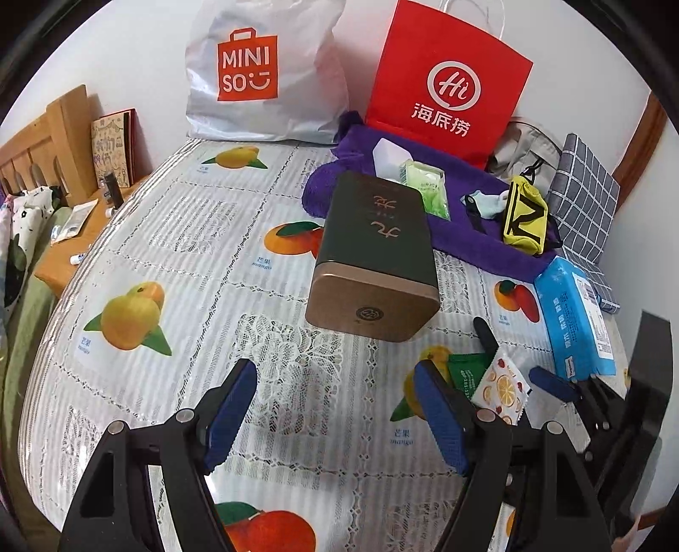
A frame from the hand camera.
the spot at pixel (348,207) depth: 175 mm
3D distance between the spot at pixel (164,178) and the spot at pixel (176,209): 76 mm
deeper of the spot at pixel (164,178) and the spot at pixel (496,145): the spot at pixel (496,145)
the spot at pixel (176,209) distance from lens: 227 mm
